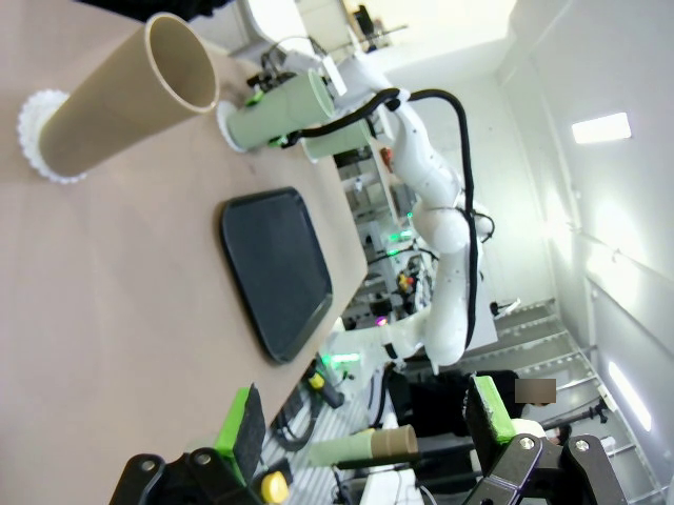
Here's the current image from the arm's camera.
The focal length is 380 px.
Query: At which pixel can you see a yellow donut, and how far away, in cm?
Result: I can't find the yellow donut in this picture.
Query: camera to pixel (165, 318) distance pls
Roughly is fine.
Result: Relative to the camera, pixel (165, 318) sits at a depth of 38 centimeters.
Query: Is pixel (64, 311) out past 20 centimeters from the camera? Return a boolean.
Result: True
